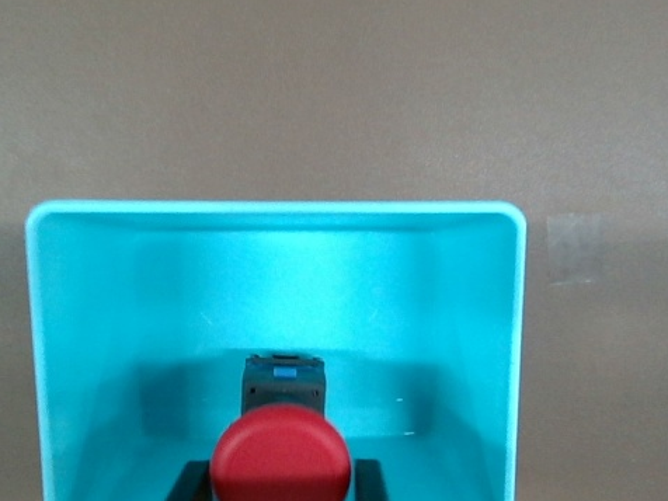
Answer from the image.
Q: distance from camera to pixel column 127, row 424 in inches?
A: 8.2
Q: Does the camera see pixel column 49, row 6 at a greater distance than pixel column 330, row 206?
A: Yes.
Q: How far does pixel column 198, row 38 sit from pixel column 127, row 424 in inches?
A: 6.1
Q: Say the depth of pixel column 597, row 150. I need it in inches.
A: 9.1
Q: Out of pixel column 254, row 470 and pixel column 198, row 38, which one is the farther away?
A: pixel column 198, row 38
